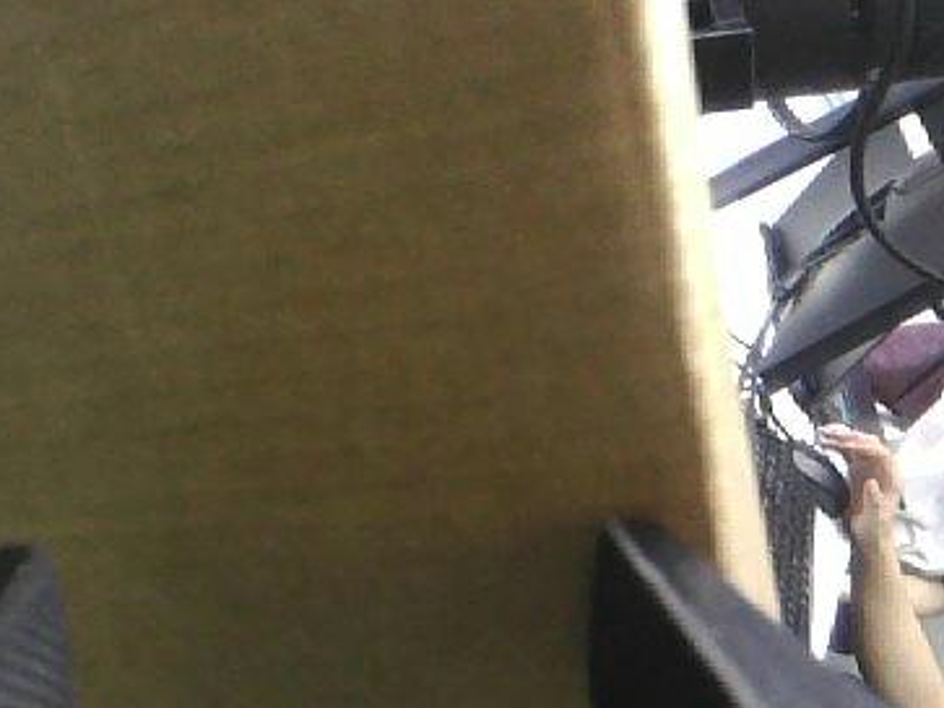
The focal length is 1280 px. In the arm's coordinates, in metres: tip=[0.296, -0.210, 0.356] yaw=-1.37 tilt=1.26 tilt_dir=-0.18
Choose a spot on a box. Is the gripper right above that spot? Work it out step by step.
Box: pixel (222, 253)
Going straight down, the gripper lands: below the picture
Offset right in the picture ~ -0.023 m
Offset up in the picture ~ 0.027 m
Picture right, in the arm's axes = (cos(yaw), sin(yaw)) = (cos(-1.37), sin(-1.37)) = (0.199, -0.980)
Picture up, in the arm's axes = (-sin(yaw), cos(yaw)) = (0.980, 0.199)
Move = offset right * picture right + offset up * picture up = -0.023 * (0.199, -0.980) + 0.027 * (0.980, 0.199) = (0.022, 0.028) m
New position = tip + move = (0.296, -0.210) + (0.022, 0.028) = (0.318, -0.182) m
Length of the move = sqrt(0.022**2 + 0.028**2) = 0.036 m
Lined up (within 0.02 m)? 0.036 >= 0.02, so no
